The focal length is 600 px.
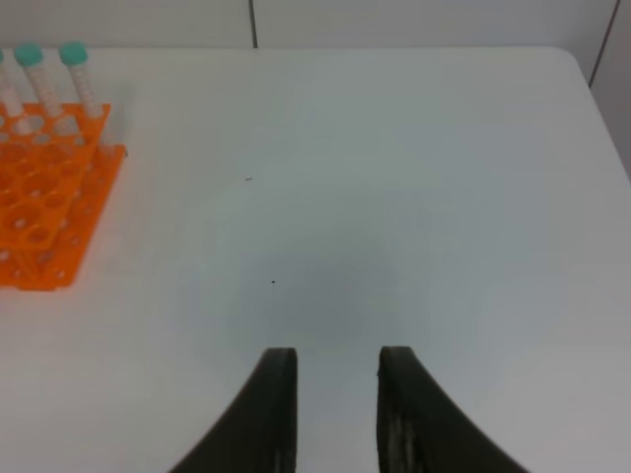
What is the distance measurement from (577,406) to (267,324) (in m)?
0.362

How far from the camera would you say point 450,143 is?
0.588m

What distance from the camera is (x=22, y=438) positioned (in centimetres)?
8.4

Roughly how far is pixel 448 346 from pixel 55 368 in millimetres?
279

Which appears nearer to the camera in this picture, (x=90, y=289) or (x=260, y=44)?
(x=90, y=289)

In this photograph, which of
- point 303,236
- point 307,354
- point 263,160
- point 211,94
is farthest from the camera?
point 211,94

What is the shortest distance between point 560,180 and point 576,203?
3.0 centimetres

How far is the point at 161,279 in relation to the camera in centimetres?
47.7

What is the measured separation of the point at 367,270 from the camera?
483 mm

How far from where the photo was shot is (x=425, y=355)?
43.1 centimetres

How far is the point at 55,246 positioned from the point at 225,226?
133mm

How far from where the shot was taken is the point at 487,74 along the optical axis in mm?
666

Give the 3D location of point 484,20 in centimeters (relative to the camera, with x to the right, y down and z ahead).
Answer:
(18.8, -24.5, 68.2)

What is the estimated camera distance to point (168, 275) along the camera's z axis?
1.573ft

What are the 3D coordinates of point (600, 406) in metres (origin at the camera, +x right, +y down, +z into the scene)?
(0.043, 0.026, 0.092)

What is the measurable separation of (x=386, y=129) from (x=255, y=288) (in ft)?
0.758

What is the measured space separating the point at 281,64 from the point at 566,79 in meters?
0.312

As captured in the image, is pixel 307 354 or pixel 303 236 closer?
pixel 307 354

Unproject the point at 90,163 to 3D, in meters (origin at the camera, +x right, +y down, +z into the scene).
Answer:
(-0.193, -0.063, 0.516)

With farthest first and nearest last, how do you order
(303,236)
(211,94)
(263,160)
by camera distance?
(211,94) → (263,160) → (303,236)

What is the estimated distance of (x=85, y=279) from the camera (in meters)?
0.477

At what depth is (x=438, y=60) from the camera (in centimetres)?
68.4

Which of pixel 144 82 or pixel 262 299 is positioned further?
pixel 144 82
